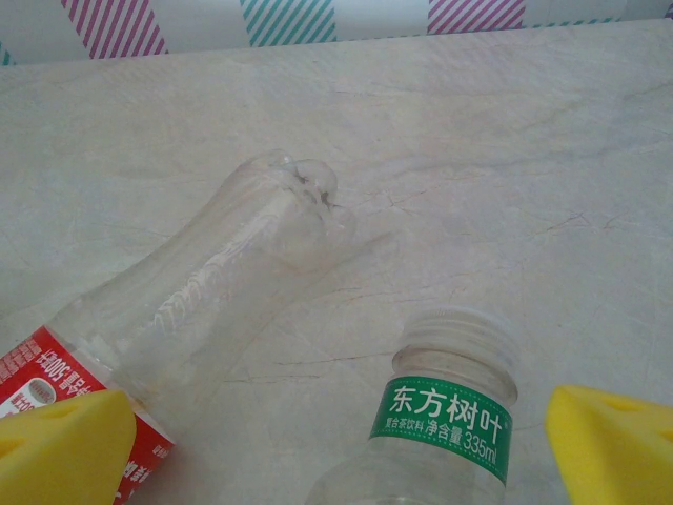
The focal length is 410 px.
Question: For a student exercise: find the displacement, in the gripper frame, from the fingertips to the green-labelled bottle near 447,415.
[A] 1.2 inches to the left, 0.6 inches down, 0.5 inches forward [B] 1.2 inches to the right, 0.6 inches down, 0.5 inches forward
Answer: B

